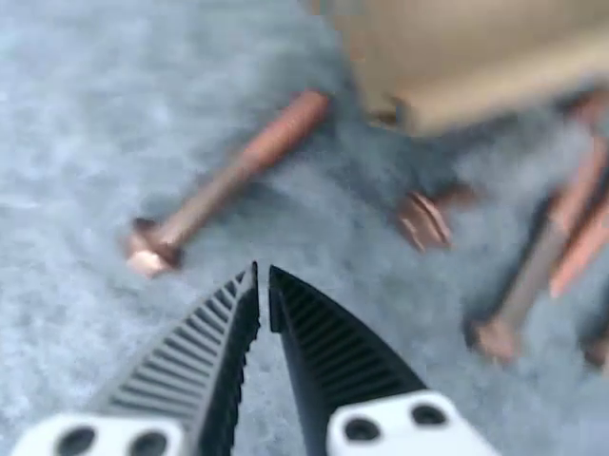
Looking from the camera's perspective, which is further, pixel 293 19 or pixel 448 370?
pixel 448 370

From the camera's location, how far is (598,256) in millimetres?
144

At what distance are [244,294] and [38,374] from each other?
0.096m

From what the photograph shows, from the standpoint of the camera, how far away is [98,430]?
0.228 feet

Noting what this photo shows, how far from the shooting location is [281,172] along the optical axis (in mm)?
139

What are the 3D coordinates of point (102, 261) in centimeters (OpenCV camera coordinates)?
(-6.7, 1.1, 14.4)

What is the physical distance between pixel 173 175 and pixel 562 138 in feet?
0.409

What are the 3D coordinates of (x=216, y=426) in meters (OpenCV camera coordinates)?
(-0.016, 0.037, 0.081)

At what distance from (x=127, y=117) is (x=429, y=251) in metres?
0.107

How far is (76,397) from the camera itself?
15.4 centimetres

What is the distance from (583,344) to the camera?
150 mm

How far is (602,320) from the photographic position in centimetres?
14.8

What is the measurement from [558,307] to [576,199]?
39mm

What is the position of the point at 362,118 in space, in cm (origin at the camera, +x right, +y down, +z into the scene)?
(1.9, -3.5, 13.5)

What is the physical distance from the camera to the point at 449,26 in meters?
0.127

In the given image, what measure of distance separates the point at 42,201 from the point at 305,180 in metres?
0.086

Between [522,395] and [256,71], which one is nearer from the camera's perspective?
[256,71]

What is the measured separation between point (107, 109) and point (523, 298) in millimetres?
148

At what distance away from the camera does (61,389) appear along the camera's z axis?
15.3 centimetres

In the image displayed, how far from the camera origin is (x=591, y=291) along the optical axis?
146mm
